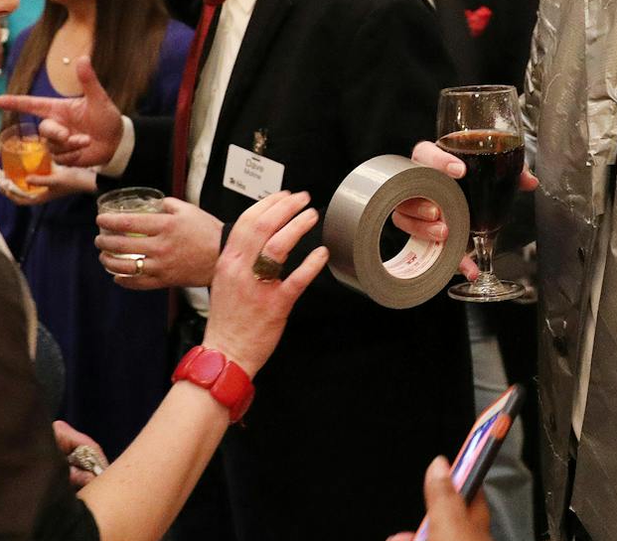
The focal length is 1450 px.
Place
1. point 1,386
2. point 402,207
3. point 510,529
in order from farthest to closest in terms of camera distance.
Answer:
point 510,529 > point 402,207 > point 1,386

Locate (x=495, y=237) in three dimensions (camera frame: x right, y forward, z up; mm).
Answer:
(242, 1871, 42)

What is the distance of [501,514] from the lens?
10.6ft

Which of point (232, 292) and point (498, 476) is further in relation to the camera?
point (498, 476)

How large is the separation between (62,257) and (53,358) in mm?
1392

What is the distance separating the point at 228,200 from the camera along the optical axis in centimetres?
231

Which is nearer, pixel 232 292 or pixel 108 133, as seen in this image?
pixel 232 292

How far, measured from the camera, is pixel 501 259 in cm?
226

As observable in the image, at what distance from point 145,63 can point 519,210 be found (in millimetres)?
1285

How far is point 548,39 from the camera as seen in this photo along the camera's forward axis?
1.77 meters

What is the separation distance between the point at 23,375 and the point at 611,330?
2.15 feet

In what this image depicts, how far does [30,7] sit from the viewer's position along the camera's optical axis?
4037 mm

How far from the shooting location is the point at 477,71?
3661 millimetres

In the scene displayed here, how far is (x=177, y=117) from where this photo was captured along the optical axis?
2.47 metres

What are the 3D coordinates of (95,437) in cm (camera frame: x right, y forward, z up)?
(-44, 312, -35)

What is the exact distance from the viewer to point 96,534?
55.4 inches

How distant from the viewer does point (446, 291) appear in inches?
89.9

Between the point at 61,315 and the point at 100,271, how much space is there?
0.43 ft

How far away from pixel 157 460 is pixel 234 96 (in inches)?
34.6

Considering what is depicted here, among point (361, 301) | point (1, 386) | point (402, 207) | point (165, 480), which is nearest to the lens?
point (1, 386)

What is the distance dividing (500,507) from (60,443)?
1.66 m

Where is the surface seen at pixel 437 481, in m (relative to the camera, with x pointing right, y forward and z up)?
(0.11, 1.19, -0.17)
